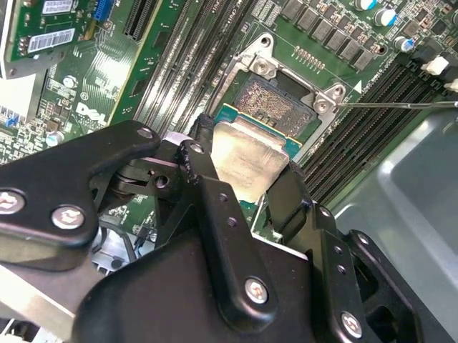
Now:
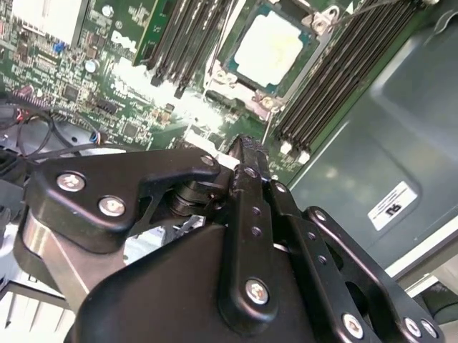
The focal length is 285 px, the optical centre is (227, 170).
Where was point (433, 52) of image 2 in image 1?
[455, 148]
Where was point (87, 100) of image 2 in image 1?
hidden
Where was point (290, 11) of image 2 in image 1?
[288, 88]
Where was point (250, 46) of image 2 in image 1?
hidden
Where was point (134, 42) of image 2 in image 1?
[103, 115]
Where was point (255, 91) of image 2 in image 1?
hidden
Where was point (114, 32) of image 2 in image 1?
[80, 104]
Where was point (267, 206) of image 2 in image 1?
on the gripper
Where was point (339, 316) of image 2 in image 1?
on the gripper
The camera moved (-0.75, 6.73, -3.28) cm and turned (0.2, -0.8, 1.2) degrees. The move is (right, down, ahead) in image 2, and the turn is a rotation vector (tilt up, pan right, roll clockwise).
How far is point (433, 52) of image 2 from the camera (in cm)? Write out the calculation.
In image 1: (455, 148)
Lens distortion: small
Without the rotation = (455, 148) rotated by (-0.2, 0.8, -1.2) degrees = (461, 144)
Parallax in y = 144 - 52 = 92 px
Pixels from centre = 144 - 170 = -26 px
Depth = (focal length * move down - pixels from centre * move ahead) / parallax = (285 * 6.73 - (-26) * (-3.28)) / 92 = (1918.05 - 85.28) / 92 = 1832.77 / 92 = 19.9 cm
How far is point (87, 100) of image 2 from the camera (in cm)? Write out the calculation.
In image 1: hidden, so can't triangulate
Depth by eye ~ 25.1 cm
